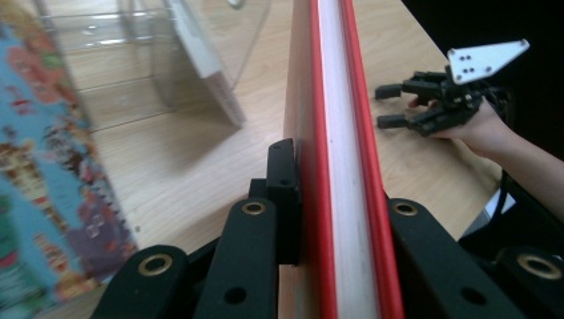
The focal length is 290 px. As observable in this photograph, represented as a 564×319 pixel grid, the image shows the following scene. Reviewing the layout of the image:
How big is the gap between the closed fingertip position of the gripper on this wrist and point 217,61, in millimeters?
146

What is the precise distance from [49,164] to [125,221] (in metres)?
0.088

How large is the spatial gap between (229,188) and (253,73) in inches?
6.56

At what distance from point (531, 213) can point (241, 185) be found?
0.458 metres

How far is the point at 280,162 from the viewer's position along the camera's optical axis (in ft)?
0.317

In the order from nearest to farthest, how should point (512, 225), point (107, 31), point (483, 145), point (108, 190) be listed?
point (108, 190), point (107, 31), point (483, 145), point (512, 225)

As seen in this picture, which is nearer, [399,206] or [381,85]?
[399,206]

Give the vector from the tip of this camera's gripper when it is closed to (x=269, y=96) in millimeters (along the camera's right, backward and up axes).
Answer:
(-27, -274, 86)

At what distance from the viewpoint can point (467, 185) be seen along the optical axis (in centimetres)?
47.0

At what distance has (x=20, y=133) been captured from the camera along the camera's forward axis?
0.178 m

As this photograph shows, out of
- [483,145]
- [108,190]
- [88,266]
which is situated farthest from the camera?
[483,145]

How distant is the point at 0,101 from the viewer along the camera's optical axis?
0.175 metres

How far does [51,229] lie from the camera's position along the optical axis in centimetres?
16.3

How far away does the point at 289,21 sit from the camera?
462 millimetres

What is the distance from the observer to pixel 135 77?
0.321 metres

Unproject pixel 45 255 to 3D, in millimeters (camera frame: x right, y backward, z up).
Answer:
(-125, -151, -51)

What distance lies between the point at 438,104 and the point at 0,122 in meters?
0.466

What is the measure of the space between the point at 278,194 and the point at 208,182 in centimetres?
23.7

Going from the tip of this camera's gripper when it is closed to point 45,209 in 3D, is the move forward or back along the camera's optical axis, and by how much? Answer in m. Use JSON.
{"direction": "forward", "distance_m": 0.055}

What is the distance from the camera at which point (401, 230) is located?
6.8cm

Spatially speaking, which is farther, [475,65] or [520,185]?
[520,185]

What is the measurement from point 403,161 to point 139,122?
1.187 ft

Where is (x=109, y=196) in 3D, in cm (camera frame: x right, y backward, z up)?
(-15.2, -25.3, -3.2)

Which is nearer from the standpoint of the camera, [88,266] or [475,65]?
[88,266]

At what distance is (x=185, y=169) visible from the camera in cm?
30.3

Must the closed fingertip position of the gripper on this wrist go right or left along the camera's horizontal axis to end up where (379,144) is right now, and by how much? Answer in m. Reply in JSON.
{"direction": "right", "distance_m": 0.135}

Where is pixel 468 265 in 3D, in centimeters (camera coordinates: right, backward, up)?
(3.7, -5.6, -2.1)
